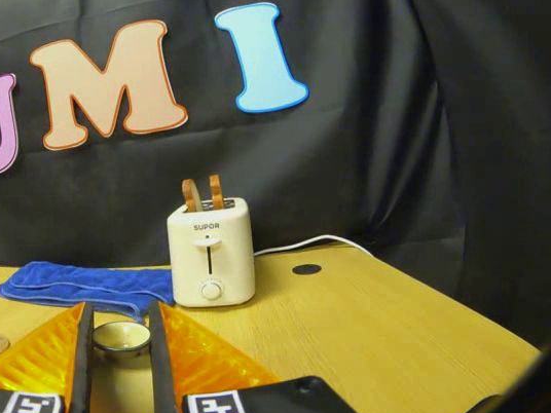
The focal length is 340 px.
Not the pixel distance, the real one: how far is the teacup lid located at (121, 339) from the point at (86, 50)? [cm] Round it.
85 centimeters

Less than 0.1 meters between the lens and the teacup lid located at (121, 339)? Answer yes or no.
no

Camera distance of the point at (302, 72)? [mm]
720 millimeters

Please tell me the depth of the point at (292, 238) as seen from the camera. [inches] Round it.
30 inches

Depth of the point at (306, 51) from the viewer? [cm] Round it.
72 centimeters

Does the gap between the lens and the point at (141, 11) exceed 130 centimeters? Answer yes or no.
no

